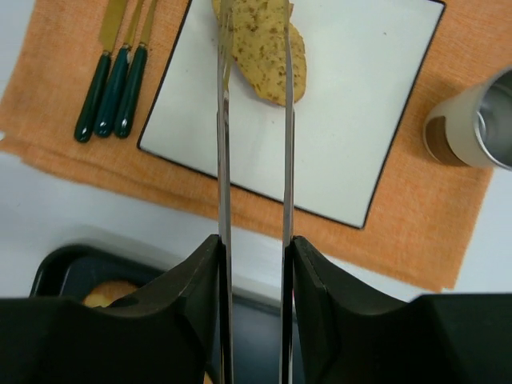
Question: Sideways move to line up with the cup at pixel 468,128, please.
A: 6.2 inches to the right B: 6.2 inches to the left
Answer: A

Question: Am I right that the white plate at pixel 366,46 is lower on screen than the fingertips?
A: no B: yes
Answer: A

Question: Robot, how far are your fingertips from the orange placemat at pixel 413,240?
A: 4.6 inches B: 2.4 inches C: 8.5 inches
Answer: C

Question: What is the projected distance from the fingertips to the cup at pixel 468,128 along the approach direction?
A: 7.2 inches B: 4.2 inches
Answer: B

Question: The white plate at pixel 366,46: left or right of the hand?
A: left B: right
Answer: B

